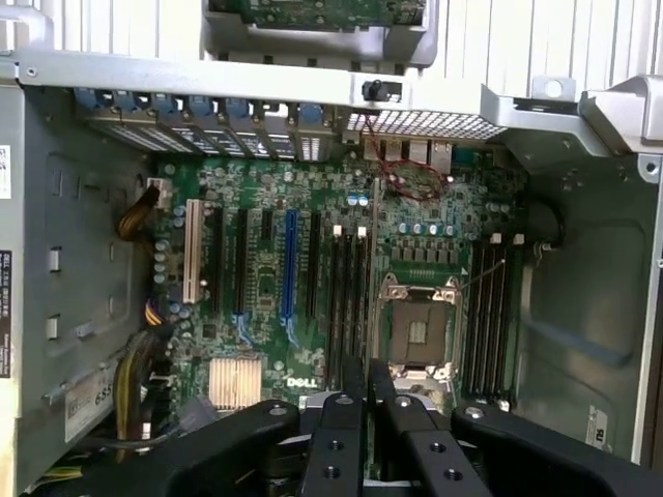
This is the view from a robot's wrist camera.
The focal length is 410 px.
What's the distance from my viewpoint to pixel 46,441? It's roughly 231 mm from the lens.
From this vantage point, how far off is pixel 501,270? Looks like 362 mm.
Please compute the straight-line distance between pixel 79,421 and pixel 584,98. Around 361 mm.
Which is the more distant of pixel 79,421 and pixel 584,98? I'd go with pixel 79,421.
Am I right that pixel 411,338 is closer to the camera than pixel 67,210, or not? No.
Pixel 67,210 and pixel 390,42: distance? approx 283 mm
